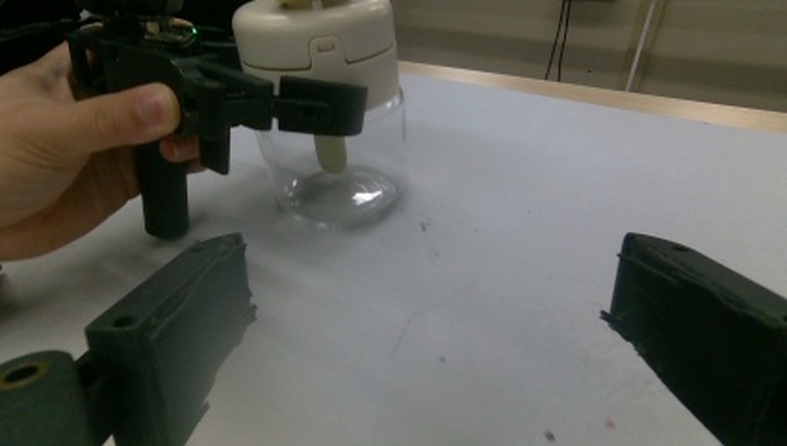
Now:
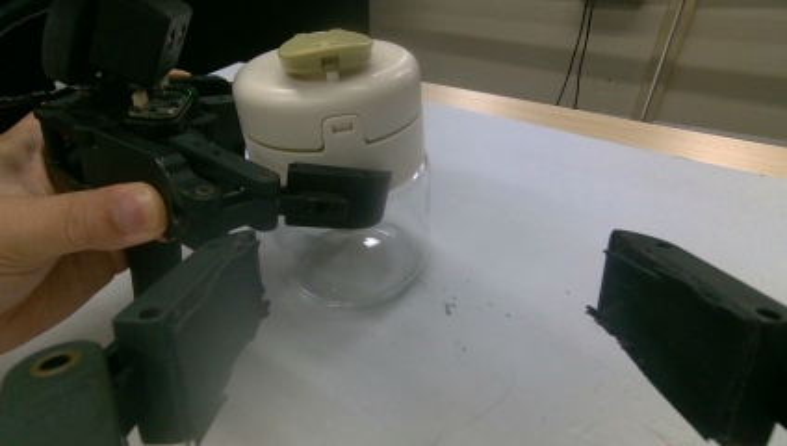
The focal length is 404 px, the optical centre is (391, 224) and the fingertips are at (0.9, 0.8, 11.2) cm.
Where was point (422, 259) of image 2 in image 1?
[401, 190]
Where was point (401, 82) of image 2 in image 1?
[375, 14]
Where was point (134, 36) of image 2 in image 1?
out of view
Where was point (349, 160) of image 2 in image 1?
[332, 77]
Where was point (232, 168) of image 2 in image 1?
[233, 75]
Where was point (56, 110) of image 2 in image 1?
[84, 32]
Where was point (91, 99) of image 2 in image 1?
[113, 27]
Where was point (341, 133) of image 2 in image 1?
[325, 53]
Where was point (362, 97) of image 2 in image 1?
[342, 23]
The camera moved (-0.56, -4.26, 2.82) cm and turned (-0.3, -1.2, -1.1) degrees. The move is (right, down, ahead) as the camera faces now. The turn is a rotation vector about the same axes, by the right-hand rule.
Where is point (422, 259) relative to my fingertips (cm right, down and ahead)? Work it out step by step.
In image 1: (401, 190)
Lens distortion: small
Without the rotation = (401, 190) rotated by (0.3, 1.2, 1.1) degrees = (410, 188)
Parallax in y = 188 - 259 = -71 px
Pixels from centre = 188 - 224 = -36 px
Depth = (focal length * move down - pixels from centre * move ahead) / parallax = (404 * (-4.26) - (-36) * 2.82) / (-71) = (-1721.04 - (-101.52)) / (-71) = -1619.52 / (-71) = 22.8 cm
Right of the camera = (x - centre x) * depth / focal length = (422 - 391) * 22.8 / 404 = 1.7 cm
Down from the camera = (y - centre y) * depth / focal length = (259 - 224) * 22.8 / 404 = 2.0 cm
Offset = (right, down, depth) - fingertips = (1.7, 2.0, 22.8) - (0.9, 0.8, 11.2) = (0.8, 1.2, 11.6) cm
If I closed now, would that point be between the fingertips? no
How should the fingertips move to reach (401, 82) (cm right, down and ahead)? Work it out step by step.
In image 1: (375, 14)
Lens distortion: small
Without the rotation = (375, 14) rotated by (0.3, 1.2, 1.1) degrees = (387, 11)
Parallax in y = 11 - 82 = -71 px
Pixels from centre = 11 - 224 = -213 px
Depth = (focal length * move down - pixels from centre * move ahead) / parallax = (404 * (-4.26) - (-213) * 2.82) / (-71) = (-1721.04 - (-600.66)) / (-71) = -1120.38 / (-71) = 15.8 cm
Right of the camera = (x - centre x) * depth / focal length = (401 - 391) * 15.8 / 404 = 0.4 cm
Down from the camera = (y - centre y) * depth / focal length = (82 - 224) * 15.8 / 404 = -5.6 cm
Offset = (right, down, depth) - fingertips = (0.4, -5.6, 15.8) - (0.9, 0.8, 11.2) = (-0.5, -6.4, 4.6) cm
If I closed now, would that point be between the fingertips? no
